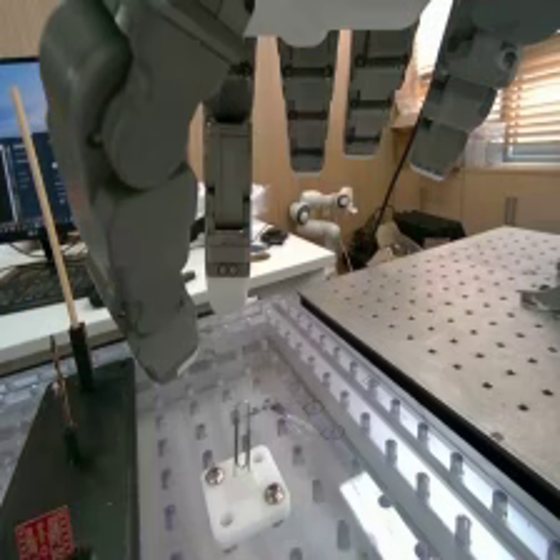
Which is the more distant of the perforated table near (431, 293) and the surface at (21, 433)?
perforated table near (431, 293)
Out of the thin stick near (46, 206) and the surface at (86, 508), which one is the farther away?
thin stick near (46, 206)
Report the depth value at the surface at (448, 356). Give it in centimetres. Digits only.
27.2
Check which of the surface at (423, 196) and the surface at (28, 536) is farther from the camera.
surface at (423, 196)
